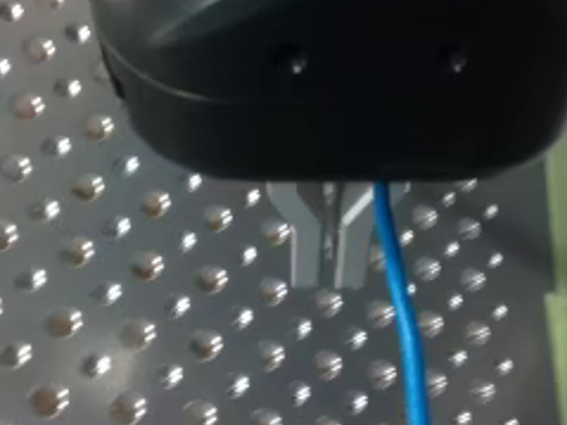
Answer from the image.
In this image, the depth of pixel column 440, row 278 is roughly 0.254 m.
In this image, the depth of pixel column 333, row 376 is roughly 0.220 m.
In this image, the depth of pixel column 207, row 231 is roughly 0.218 m.
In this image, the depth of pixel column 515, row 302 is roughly 0.266 m.
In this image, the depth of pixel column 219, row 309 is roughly 0.210 m.
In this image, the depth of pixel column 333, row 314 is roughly 0.228 m.
